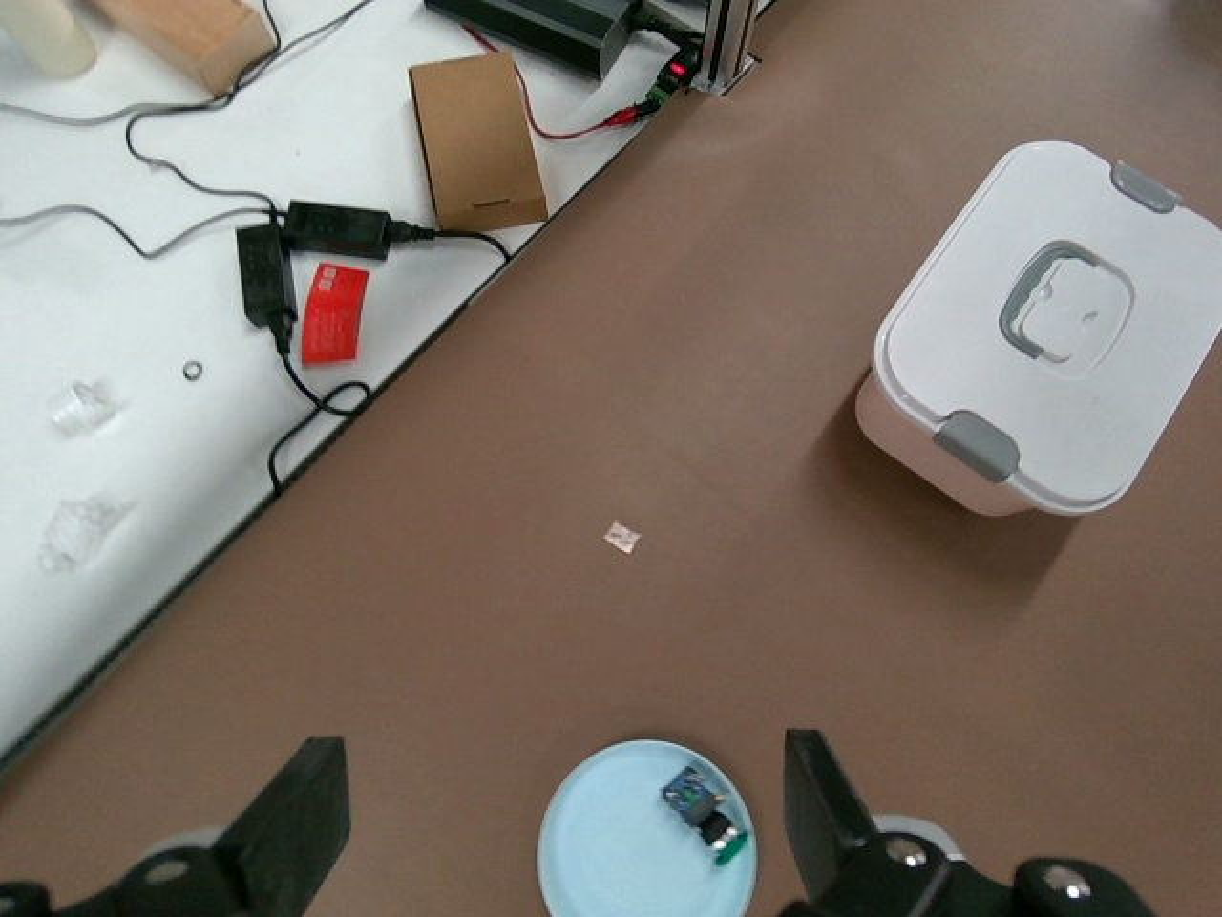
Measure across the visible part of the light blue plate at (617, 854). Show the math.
True size ≈ 18.2 cm
Edges: (543, 828), (753, 828)
Size in pixels = 753 - 543 = 210 px
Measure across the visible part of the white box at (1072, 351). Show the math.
True size ≈ 23.4 cm
Edges: (930, 256), (1170, 416)
Size in pixels = √((1170 - 930)² + (416 - 256)²) = 288 px
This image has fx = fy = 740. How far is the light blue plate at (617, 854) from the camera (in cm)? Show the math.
Distance from the camera = focal length × true size / size in pixels = 740 × 18.2 / 210 = 64.1 cm
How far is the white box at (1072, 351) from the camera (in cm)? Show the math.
Distance from the camera = focal length × true size / size in pixels = 740 × 23.4 / 288 = 60.1 cm
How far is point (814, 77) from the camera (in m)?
0.885
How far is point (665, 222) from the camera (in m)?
0.824
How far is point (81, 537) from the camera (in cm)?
70.0
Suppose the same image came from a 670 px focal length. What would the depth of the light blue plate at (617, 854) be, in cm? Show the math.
Distance from the camera = focal length × true size / size in pixels = 670 × 18.2 / 210 = 58.1 cm
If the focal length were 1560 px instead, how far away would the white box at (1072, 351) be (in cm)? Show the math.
Distance from the camera = focal length × true size / size in pixels = 1560 × 23.4 / 288 = 126.8 cm
